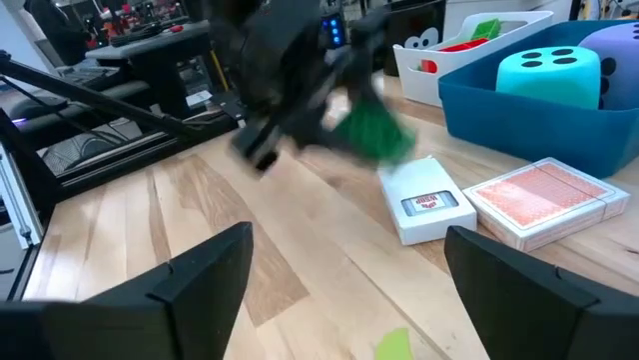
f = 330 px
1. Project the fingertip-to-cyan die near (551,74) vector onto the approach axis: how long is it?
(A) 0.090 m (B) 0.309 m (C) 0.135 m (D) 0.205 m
D
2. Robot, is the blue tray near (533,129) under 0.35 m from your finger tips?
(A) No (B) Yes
B
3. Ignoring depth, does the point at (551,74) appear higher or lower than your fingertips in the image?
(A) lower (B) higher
B
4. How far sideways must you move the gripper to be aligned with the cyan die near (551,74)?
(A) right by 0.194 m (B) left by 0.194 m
A
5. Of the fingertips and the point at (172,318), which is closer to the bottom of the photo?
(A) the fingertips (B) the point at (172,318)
B
